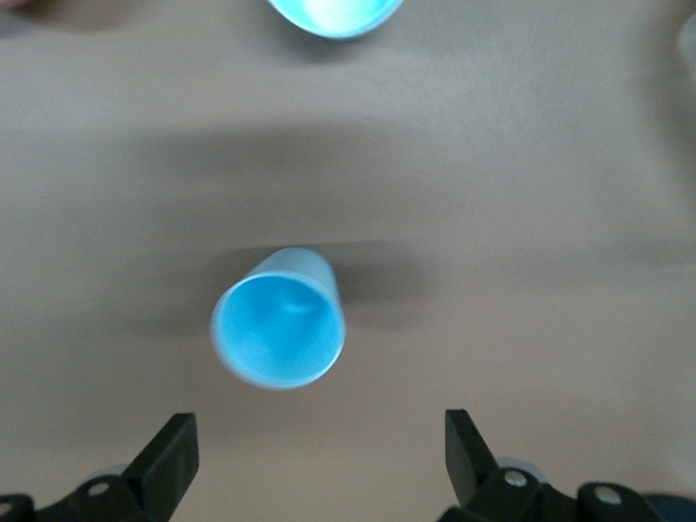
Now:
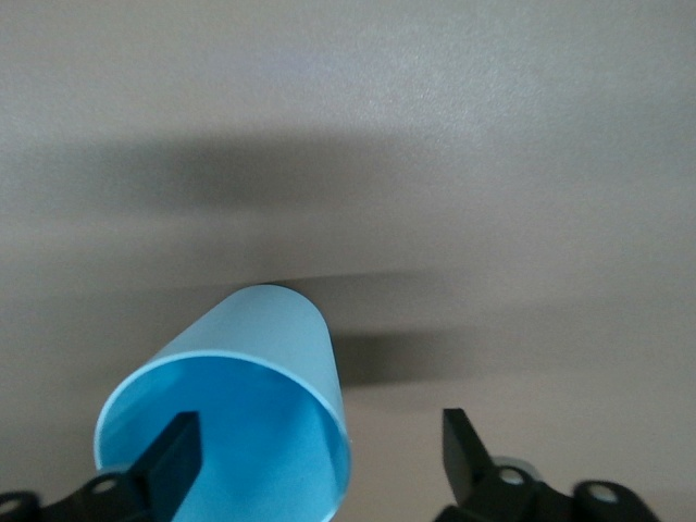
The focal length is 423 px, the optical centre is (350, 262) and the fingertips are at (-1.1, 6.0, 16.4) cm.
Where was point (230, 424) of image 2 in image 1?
[278, 325]
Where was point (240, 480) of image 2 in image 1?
[284, 352]
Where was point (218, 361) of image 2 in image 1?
[277, 281]
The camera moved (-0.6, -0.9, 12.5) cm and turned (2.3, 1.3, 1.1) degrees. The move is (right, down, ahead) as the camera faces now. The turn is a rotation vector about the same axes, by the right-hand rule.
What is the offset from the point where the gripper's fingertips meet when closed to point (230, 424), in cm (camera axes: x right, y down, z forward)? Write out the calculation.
Match in image 1: (278, 325)
Lens distortion: small
Corrected for the turn = (278, 325) rotated by (-2.3, -1.3, -1.1) degrees = (269, 344)
Disparity in y = 344 − 424 = -80 px
Pixels from centre = 344 − 262 = 82 px
Depth = (focal length × move down − pixels from centre × move ahead) ÷ disparity = (423 × (-0.9) − 82 × 12.5) ÷ (-80) = (-380.7 − 1025) ÷ (-80) = -1405.7 ÷ (-80) = 17.6 cm
Right of the camera = (x − centre x) × depth ÷ focal length = (230 − 350) × 17.6 ÷ 423 = -5.0 cm
Down from the camera = (y − centre y) × depth ÷ focal length = (424 − 262) × 17.6 ÷ 423 = 6.7 cm
From the fingertips = (right, down, depth) − fingertips = (-5.0, 6.7, 17.6) − (-1.1, 6.0, 16.4) = (-3.9, 0.7, 1.2) cm
Would closing now pinch that exact spot? maybe
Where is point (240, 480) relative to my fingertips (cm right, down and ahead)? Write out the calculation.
Match in image 1: (284, 352)
Lens distortion: small
Corrected for the turn = (284, 352) rotated by (-2.3, -1.3, -1.1) degrees = (275, 372)
Disparity in y = 372 − 480 = -108 px
Pixels from centre = 372 − 262 = 110 px
Depth = (focal length × move down − pixels from centre × move ahead) ÷ disparity = (423 × (-0.9) − 110 × 12.5) ÷ (-108) = (-380.7 − 1375) ÷ (-108) = -1755.7 ÷ (-108) = 16.3 cm
Right of the camera = (x − centre x) × depth ÷ focal length = (240 − 350) × 16.3 ÷ 423 = -4.2 cm
Down from the camera = (y − centre y) × depth ÷ focal length = (480 − 262) × 16.3 ÷ 423 = 8.4 cm
From the fingertips = (right, down, depth) − fingertips = (-4.2, 8.4, 16.3) − (-1.1, 6.0, 16.4) = (-3.1, 2.4, -0.1) cm
Would closing now pinch that exact spot? no
